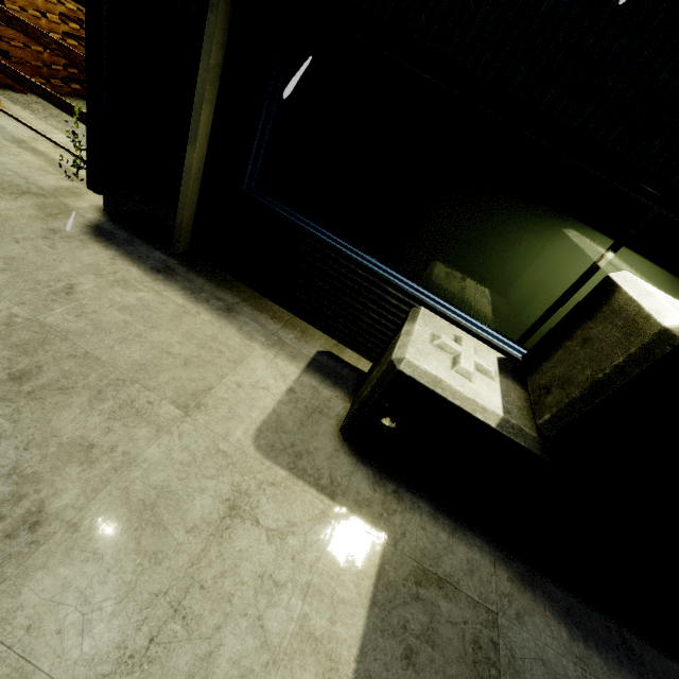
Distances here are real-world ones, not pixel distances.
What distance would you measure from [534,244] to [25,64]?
25.1ft

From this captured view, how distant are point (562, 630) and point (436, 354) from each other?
211 centimetres

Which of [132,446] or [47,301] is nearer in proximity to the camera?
[132,446]

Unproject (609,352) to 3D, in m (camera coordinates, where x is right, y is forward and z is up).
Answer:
(1.54, 1.94, -0.08)

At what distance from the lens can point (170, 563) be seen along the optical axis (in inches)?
68.3

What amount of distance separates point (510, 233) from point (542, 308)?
74cm

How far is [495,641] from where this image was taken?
6.99 feet

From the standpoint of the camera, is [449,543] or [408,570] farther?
[449,543]

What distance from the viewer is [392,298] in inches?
130

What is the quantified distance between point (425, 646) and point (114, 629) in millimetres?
1629

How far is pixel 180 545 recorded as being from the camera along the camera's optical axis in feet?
5.93

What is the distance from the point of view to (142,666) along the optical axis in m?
1.44

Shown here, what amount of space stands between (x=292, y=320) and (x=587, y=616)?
11.4ft

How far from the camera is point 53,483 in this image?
1.77m

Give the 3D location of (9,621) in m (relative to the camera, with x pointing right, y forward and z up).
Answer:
(-1.35, 1.38, -1.15)

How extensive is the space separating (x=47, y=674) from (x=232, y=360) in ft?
6.45

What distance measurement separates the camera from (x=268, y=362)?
309 cm

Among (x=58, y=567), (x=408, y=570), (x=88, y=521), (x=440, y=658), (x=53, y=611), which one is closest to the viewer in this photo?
(x=53, y=611)

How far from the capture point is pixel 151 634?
1522mm

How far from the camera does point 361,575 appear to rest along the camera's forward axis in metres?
2.08

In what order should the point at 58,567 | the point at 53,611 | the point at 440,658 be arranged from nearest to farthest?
the point at 53,611
the point at 58,567
the point at 440,658

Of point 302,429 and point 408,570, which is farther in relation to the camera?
point 302,429

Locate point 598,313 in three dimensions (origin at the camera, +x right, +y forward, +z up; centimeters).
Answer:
(171, 223, 17)
